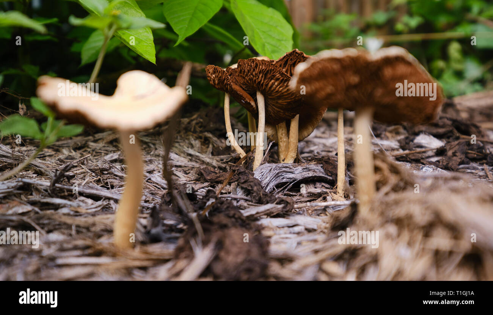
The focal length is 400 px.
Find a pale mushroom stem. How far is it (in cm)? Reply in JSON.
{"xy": [129, 191], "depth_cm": 16.1}
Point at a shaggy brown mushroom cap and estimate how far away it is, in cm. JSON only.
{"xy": [368, 83], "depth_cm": 17.2}
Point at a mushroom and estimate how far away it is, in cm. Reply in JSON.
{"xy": [124, 119], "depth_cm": 13.7}
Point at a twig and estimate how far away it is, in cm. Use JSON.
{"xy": [81, 190], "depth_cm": 20.7}
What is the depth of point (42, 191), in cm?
20.1
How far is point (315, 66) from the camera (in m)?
0.168
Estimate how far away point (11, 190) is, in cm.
19.4
